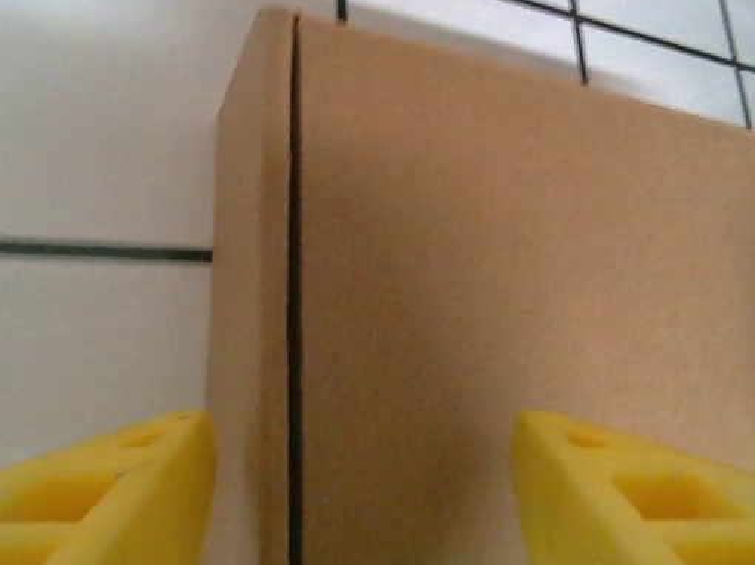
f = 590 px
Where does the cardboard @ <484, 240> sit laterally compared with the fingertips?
Measured sideways from the fingers, the position of the cardboard @ <484, 240> is 25 mm to the right.

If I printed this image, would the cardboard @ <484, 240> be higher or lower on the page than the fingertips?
The cardboard @ <484, 240> is higher in the image.

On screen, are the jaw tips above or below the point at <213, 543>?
In the photo, the jaw tips are above the point at <213, 543>.

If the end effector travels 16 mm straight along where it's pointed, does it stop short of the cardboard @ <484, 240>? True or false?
true

